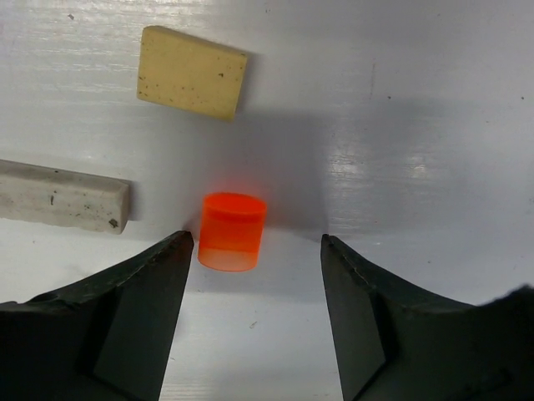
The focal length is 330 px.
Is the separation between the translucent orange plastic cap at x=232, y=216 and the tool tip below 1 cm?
No

